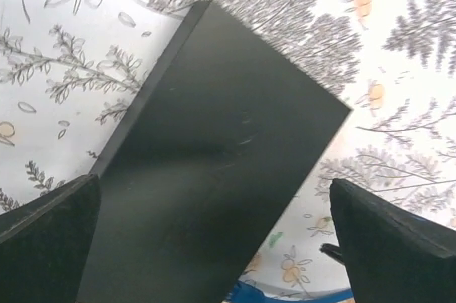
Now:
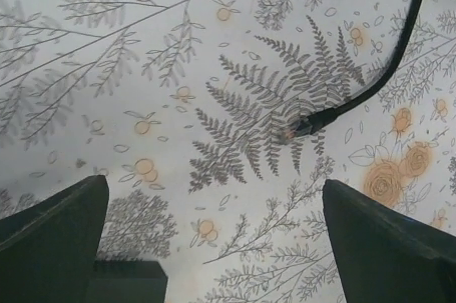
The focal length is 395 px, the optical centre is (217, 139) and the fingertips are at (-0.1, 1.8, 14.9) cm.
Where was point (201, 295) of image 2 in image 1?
[340, 157]
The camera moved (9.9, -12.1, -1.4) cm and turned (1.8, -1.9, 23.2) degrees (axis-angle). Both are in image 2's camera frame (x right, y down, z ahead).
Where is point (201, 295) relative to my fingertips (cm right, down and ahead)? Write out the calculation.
In image 1: (340, 157)
Lens distortion: small
Without the rotation = (340, 157) rotated by (-1.8, 1.9, -23.2) degrees = (354, 116)
Parallax in y = 116 - 295 = -179 px
Pixels from centre = 116 - 139 = -23 px
Depth = (focal length * move down - pixels from centre * move ahead) / parallax = (395 * (-12.1) - (-23) * (-1.4)) / (-179) = (-4779.5 - 32.2) / (-179) = -4811.7 / (-179) = 26.9 cm
Right of the camera = (x - centre x) * depth / focal length = (201 - 217) * 26.9 / 395 = -1.1 cm
Down from the camera = (y - centre y) * depth / focal length = (295 - 139) * 26.9 / 395 = 10.6 cm
Offset = (right, down, depth) - fingertips = (-1.1, 10.6, 26.9) - (-0.1, 1.8, 14.9) = (-1.0, 8.8, 12.0) cm
Would closing now pinch that exact spot? no
